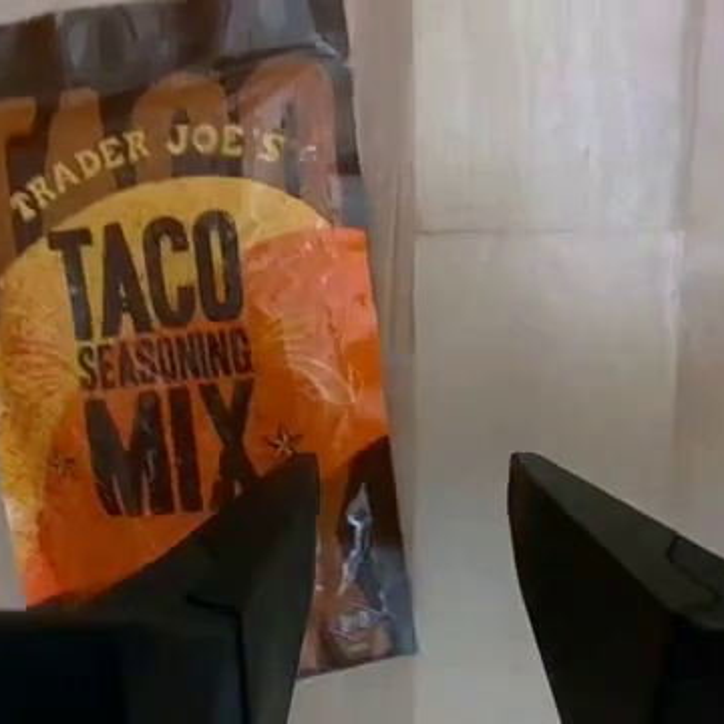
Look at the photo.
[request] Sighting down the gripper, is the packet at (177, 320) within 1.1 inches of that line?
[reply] No.
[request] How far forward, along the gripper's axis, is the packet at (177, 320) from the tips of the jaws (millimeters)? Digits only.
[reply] 12
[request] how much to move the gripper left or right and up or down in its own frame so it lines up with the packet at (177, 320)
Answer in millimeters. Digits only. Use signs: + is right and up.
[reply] [-41, 23]
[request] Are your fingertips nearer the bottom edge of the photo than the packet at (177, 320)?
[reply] Yes.
